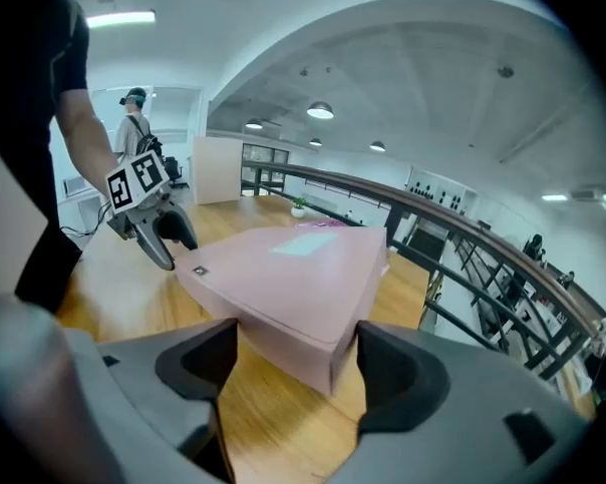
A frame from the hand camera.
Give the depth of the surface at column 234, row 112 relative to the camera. 4.21 m
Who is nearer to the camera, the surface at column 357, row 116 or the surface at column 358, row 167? the surface at column 357, row 116
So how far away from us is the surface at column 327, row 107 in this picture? 2.27 m
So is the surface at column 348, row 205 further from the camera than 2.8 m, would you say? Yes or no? yes
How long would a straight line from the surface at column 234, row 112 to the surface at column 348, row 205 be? 6.13 m
